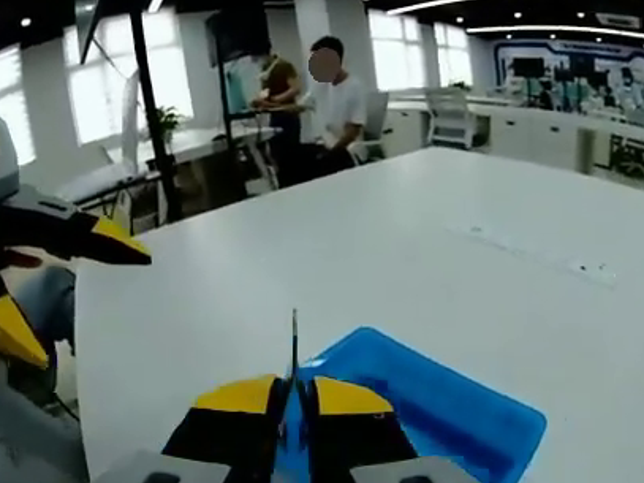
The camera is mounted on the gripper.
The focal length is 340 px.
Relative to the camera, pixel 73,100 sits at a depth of 301.2 cm.
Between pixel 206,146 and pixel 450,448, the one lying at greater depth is pixel 206,146.
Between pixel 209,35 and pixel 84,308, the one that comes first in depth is pixel 84,308.
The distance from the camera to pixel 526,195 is 63.6 cm.
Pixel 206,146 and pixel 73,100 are 277.7 cm apart.
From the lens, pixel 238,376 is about 29.2 cm away.
